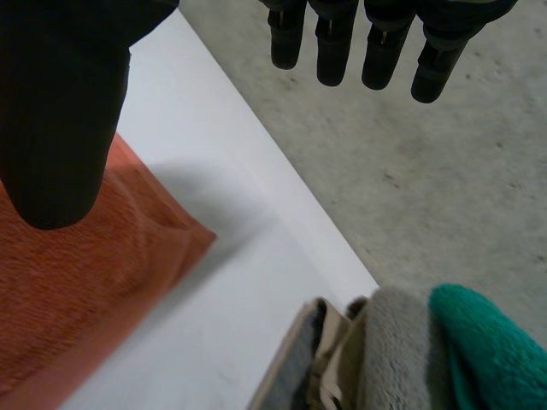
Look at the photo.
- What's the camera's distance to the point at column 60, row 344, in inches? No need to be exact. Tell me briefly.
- From the lens, the point at column 60, row 344 is about 5 inches away.
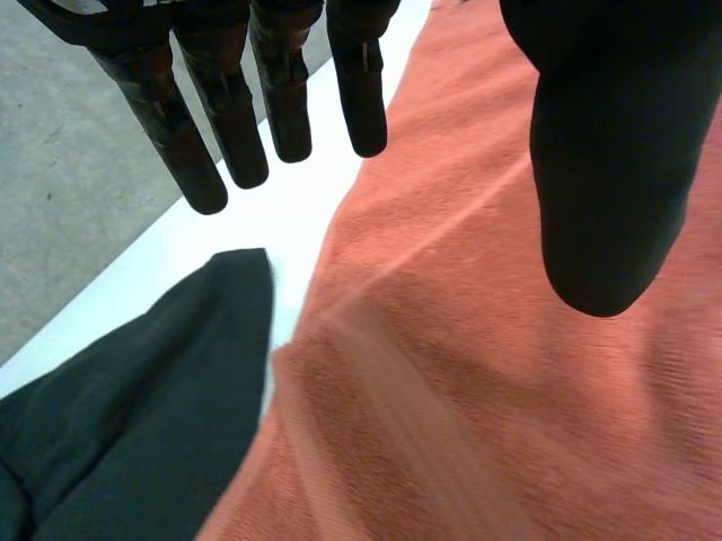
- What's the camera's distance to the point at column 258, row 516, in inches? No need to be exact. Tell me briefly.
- From the lens, the point at column 258, row 516 is about 8 inches away.
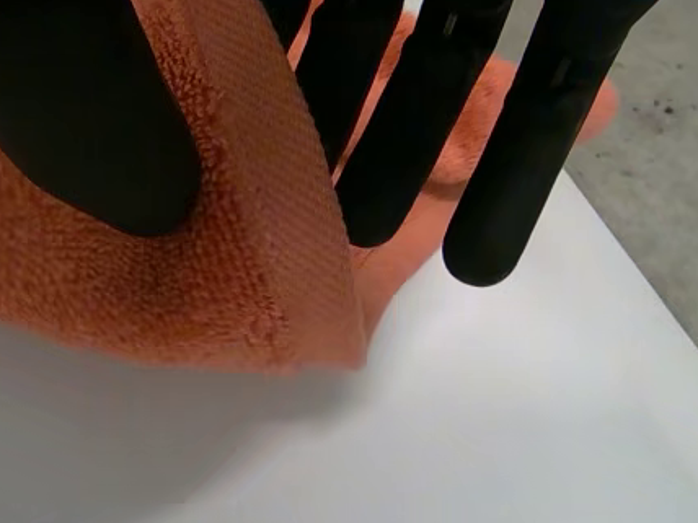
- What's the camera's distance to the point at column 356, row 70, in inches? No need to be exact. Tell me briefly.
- From the lens, the point at column 356, row 70 is about 5 inches away.
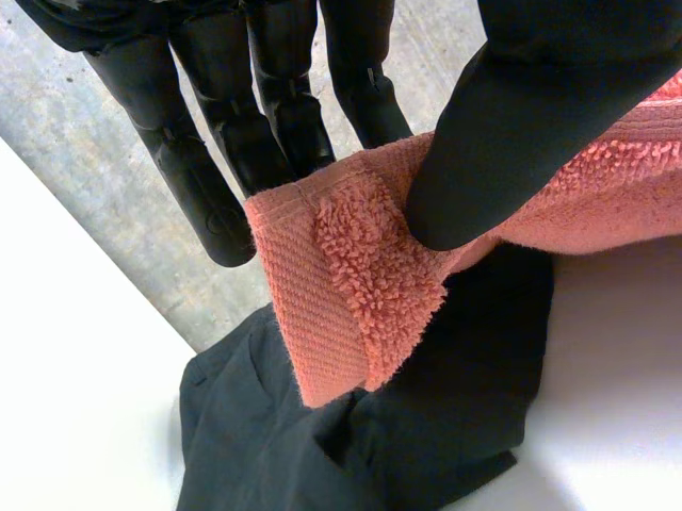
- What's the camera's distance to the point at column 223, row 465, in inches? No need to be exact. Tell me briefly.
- From the lens, the point at column 223, row 465 is about 13 inches away.
